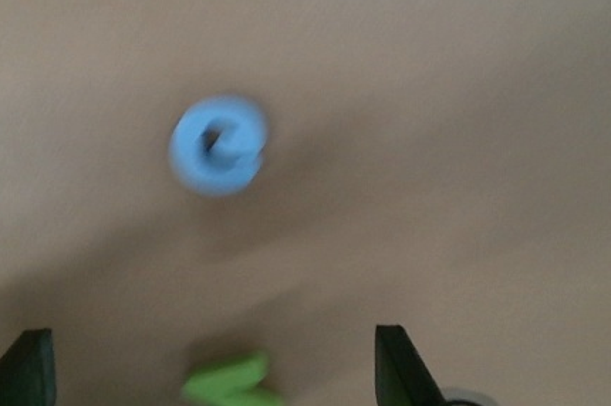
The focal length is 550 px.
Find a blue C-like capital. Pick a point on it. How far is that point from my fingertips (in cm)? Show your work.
Where the fingertips would meet: pixel (214, 337), depth ≈ 16.4 cm
Blue C-like capital: pixel (216, 145), depth ≈ 19.3 cm
Ahead = object depth - fingertip depth = 19.3 - 16.4 = 2.9 cm
Right of the fingertips ≈ -0.1 cm
Down from the fingertips ≈ -5.7 cm
Total distance = √(ahead² + right² + down²) = √(2.9² + (-0.1)² + (-5.7)²) = 6.4 cm
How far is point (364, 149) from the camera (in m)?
0.19
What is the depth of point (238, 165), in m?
0.19
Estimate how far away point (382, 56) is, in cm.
18.7
